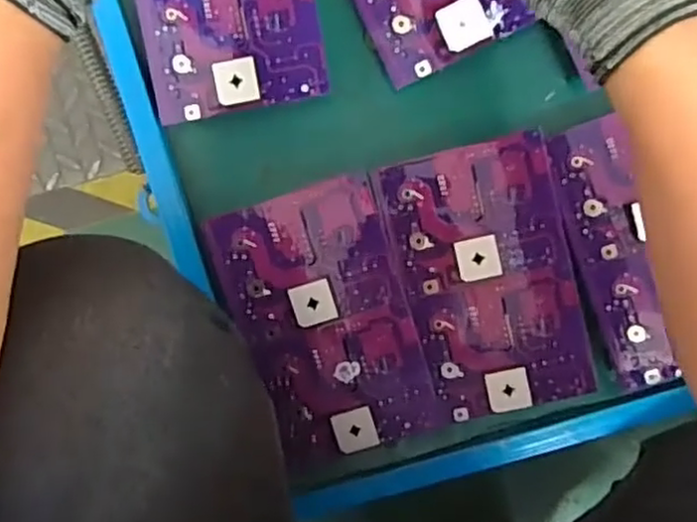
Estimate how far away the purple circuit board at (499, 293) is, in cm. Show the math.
Endpoints: (460, 147), (523, 408)
Real size ≈ 19.5 cm
Apparent size = √((523 - 460)² + (408 - 147)²) = 268 px
Focal length ≈ 690 px
Distance from the camera = focal length · real size / apparent size = 690 · 19.5 / 268 = 50.2 cm
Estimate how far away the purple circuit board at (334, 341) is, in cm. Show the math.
Endpoints: (281, 195), (365, 449)
Real size ≈ 19.5 cm
Apparent size = √((365 - 281)² + (449 - 195)²) = 268 px
Distance from the camera = focal length · real size / apparent size = 690 · 19.5 / 268 = 50.2 cm
